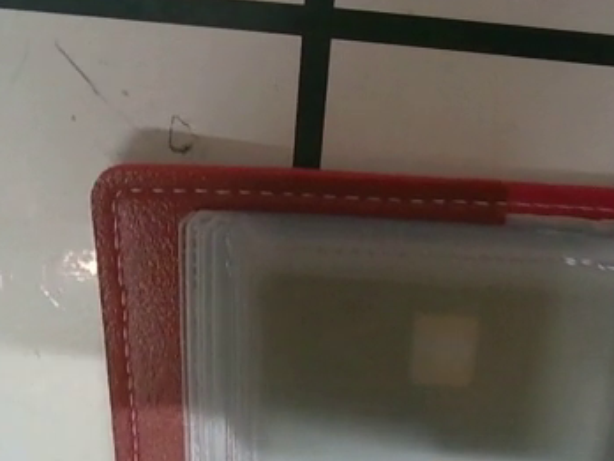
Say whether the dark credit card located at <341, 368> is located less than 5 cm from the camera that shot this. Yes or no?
No
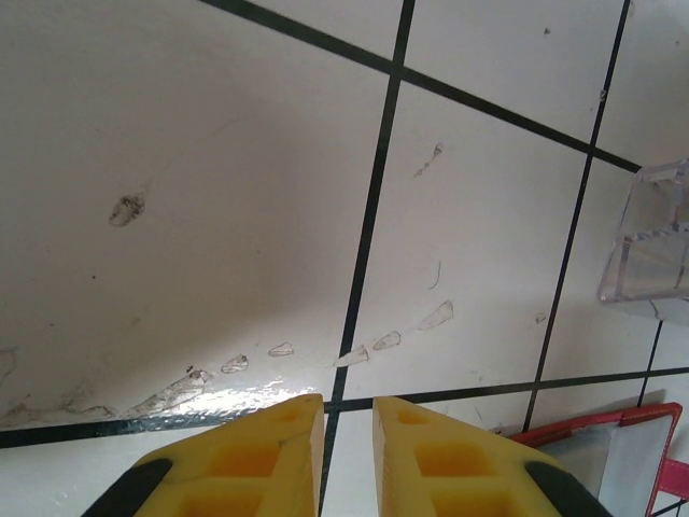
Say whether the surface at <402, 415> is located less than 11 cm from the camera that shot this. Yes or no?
Yes
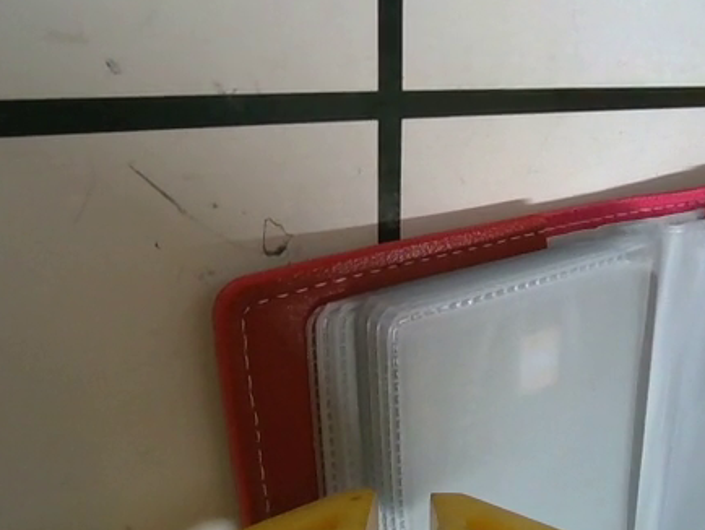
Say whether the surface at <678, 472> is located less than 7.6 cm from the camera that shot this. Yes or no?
No
